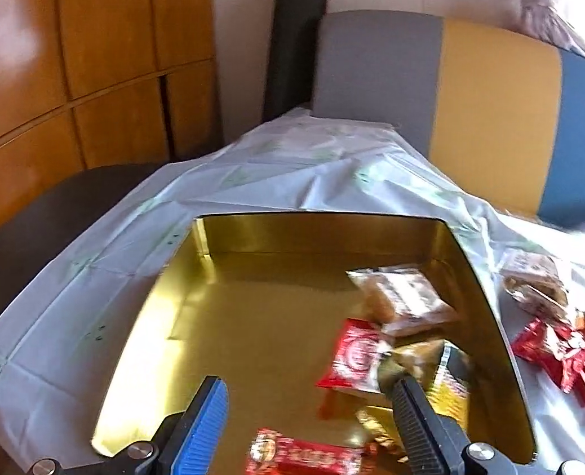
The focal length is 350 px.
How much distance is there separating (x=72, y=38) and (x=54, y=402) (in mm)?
879

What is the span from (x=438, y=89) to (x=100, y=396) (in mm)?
1041

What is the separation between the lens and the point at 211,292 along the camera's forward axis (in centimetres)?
34.7

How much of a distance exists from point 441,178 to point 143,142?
917 millimetres

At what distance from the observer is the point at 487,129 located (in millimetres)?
864

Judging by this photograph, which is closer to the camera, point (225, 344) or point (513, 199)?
point (225, 344)

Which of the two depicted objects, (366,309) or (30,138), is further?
(30,138)

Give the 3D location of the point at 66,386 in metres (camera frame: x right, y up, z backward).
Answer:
(-0.213, -0.128, -0.249)

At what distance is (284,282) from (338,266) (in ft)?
0.20

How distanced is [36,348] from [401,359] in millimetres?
362

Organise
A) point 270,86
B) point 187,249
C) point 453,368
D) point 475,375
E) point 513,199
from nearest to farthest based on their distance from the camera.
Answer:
point 453,368
point 475,375
point 187,249
point 513,199
point 270,86

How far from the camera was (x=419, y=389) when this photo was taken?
10.1 centimetres

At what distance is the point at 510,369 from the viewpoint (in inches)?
7.53

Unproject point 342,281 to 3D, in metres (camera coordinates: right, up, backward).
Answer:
(0.052, -0.045, -0.350)

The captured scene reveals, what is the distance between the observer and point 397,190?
1.681 ft

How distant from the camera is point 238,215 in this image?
0.38 m

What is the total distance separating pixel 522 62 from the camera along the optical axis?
757mm

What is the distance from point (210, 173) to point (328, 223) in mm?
321

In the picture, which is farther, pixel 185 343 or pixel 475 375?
pixel 185 343

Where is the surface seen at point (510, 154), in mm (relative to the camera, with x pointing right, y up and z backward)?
(631, 269, -858)

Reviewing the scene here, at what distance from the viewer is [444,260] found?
351mm

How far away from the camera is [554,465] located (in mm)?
161

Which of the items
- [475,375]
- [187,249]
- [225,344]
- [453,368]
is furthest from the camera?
[187,249]
